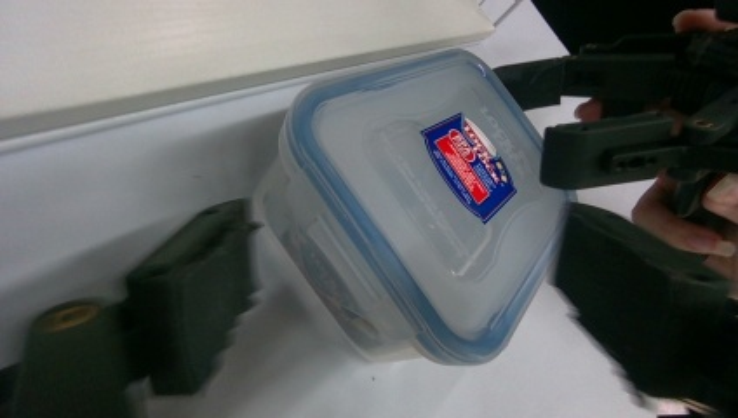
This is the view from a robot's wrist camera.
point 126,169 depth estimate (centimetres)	11.9
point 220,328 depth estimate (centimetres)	7.8
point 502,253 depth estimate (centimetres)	12.4
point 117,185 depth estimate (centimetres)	11.6
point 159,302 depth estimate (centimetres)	6.5
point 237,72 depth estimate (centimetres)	14.3
